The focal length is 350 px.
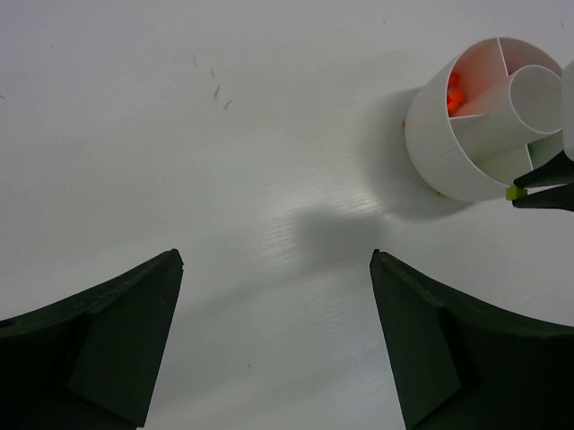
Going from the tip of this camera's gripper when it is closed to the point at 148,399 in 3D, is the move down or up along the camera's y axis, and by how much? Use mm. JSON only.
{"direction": "down", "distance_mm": 43}

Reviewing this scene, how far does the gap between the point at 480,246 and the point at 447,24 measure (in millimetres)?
273

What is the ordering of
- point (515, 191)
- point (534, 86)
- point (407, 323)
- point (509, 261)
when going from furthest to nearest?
point (509, 261)
point (534, 86)
point (515, 191)
point (407, 323)

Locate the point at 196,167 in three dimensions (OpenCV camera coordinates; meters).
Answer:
(-0.092, -0.046, 0.346)

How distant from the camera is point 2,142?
315mm

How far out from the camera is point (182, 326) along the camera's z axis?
0.323 meters

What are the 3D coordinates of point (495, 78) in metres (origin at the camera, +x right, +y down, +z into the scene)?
(0.190, -0.127, 0.322)

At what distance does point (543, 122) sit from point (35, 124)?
460mm

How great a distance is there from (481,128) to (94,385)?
343 mm

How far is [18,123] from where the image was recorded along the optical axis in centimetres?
32.0

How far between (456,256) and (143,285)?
362mm

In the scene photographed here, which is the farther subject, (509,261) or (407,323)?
(509,261)

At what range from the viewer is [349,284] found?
0.359 metres

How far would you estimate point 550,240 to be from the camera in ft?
1.361

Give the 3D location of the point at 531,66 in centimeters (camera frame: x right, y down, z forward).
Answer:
(20.0, -12.3, 28.9)

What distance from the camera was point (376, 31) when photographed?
0.406 m

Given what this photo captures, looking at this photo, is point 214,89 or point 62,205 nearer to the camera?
point 62,205

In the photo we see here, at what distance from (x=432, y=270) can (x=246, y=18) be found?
1.114 ft

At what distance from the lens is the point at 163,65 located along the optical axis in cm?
35.3

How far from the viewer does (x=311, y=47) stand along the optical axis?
38.8cm

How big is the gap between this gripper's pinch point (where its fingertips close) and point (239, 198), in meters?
0.208

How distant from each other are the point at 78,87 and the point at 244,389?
328 millimetres

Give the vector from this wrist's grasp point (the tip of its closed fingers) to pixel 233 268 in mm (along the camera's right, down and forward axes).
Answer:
(-48, 33, 190)

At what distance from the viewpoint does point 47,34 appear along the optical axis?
336mm

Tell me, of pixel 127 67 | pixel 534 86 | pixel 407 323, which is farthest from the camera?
pixel 127 67

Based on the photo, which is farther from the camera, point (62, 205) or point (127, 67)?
point (127, 67)

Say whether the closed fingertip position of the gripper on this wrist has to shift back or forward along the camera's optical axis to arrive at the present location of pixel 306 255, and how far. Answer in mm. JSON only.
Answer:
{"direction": "forward", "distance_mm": 205}
